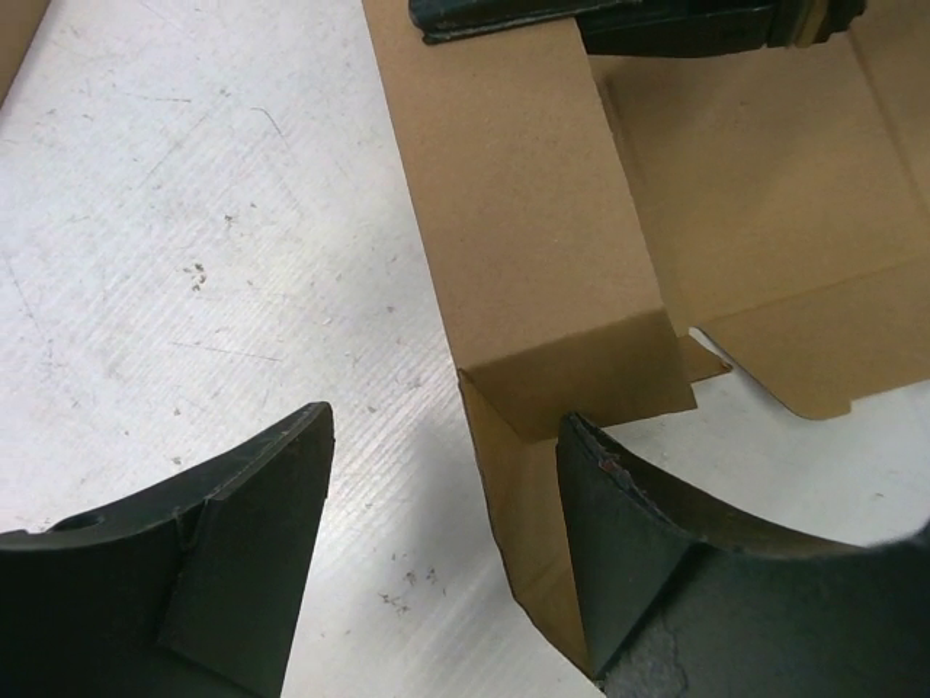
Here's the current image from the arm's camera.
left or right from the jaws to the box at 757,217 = right
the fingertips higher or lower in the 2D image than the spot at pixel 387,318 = lower
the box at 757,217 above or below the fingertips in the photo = above
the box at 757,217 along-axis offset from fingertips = 96 millimetres
